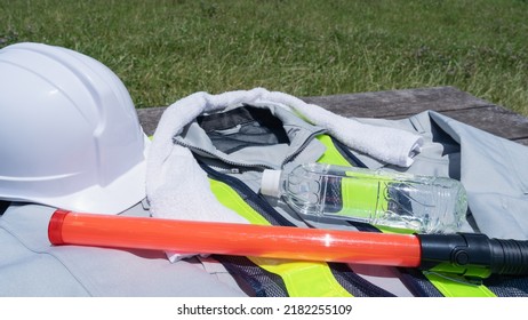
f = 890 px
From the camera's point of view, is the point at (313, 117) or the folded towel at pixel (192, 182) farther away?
It's the point at (313, 117).
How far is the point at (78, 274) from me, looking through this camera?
Roughly 32.3 inches from the viewpoint.
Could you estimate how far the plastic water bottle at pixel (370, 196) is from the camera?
Approximately 38.1 inches.
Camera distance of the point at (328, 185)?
It's about 38.7 inches away.
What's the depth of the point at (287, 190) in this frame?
37.7 inches, roughly.
